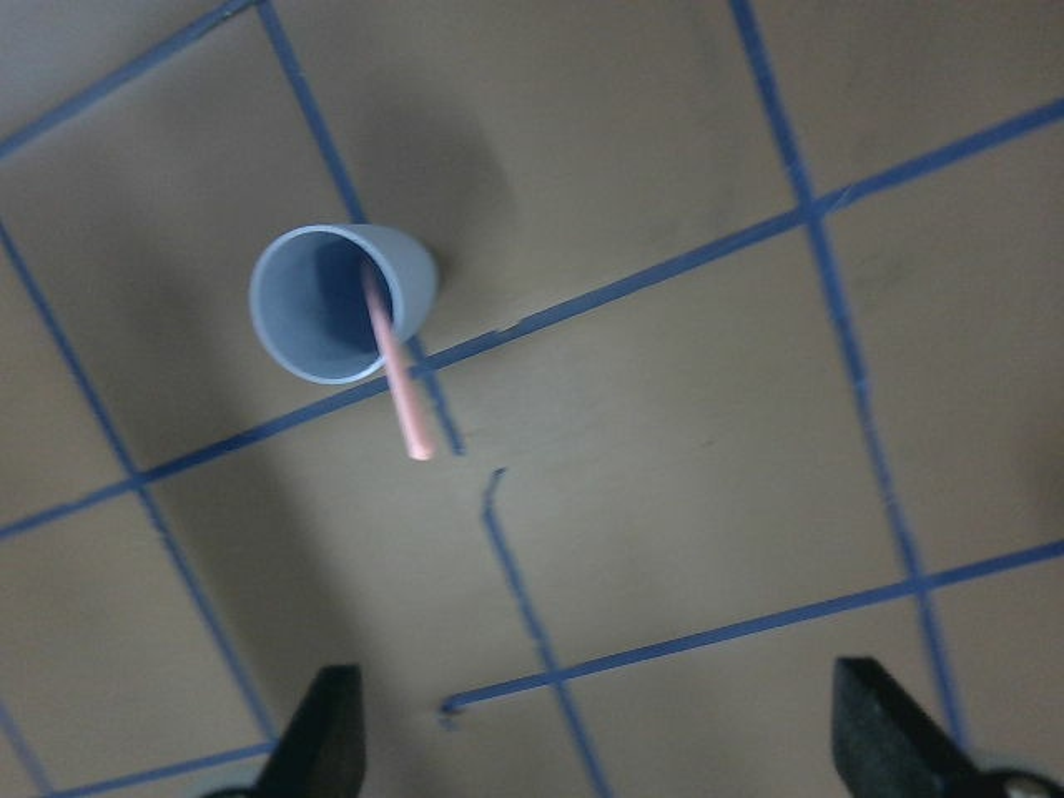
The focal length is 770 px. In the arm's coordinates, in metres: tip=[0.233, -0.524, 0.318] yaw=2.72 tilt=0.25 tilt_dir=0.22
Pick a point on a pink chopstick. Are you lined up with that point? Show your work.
Pink chopstick: at (404, 398)
Where the gripper would land: (664, 355)
Error right in the picture ≈ -0.110 m
Error up in the picture ≈ 0.009 m (measured in the arm's xy plane; from this camera angle, the point appears below the landing spot)
Picture right, in the arm's axes = (cos(yaw), sin(yaw)) = (cos(2.72), sin(2.72)) = (-0.912, 0.409)
Picture up, in the arm's axes = (-sin(yaw), cos(yaw)) = (-0.409, -0.912)
Move = error right × picture right + error up × picture up = -0.110 × (-0.912, 0.409) + 0.009 × (-0.409, -0.912) = (0.097, -0.053) m
Target = tip + move = (0.233, -0.524) + (0.097, -0.053) = (0.330, -0.577) m
Length of the move = √(0.097² + (-0.053)²) = 0.111 m
Lined up (within 0.02 m)? 0.111 ≥ 0.02, so no
